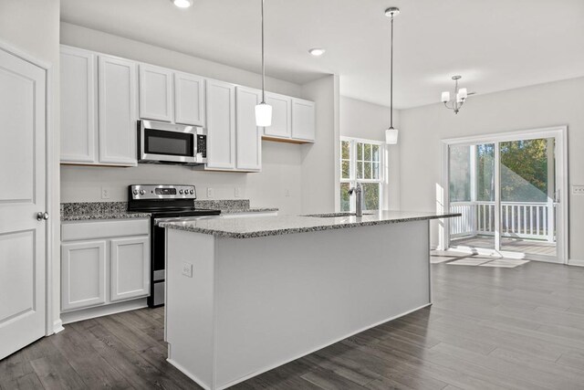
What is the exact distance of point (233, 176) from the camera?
16.1 ft

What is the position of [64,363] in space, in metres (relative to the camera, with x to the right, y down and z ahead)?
(-1.41, 1.04, 2.45)

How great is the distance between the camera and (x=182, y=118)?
4.10 metres

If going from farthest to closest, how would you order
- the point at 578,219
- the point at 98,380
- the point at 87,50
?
the point at 578,219 > the point at 87,50 > the point at 98,380

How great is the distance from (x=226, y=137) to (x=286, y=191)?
1.35 m

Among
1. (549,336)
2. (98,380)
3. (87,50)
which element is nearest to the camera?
(98,380)

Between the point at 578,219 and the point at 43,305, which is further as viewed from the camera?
the point at 578,219

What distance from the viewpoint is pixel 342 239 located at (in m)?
2.84

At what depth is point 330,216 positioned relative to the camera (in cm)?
343

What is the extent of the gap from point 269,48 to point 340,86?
1.84 metres

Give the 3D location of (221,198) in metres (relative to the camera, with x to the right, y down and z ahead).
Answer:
(-0.85, 0.04, 4.79)

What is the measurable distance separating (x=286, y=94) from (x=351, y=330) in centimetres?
359

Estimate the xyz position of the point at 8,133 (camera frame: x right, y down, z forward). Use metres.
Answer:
(-1.88, -0.40, 2.62)

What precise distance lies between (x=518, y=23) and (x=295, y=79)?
2713 mm

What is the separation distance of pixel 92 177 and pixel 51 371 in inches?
75.7

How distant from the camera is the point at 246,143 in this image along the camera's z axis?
470 cm

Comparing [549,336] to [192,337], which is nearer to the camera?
[192,337]

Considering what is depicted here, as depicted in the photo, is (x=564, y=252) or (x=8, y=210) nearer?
(x=8, y=210)

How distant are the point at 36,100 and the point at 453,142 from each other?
609 centimetres

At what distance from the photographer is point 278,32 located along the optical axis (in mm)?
3865

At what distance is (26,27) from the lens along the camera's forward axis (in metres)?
2.76

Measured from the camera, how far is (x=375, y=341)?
2812 millimetres

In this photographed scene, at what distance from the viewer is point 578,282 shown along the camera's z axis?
4523 mm
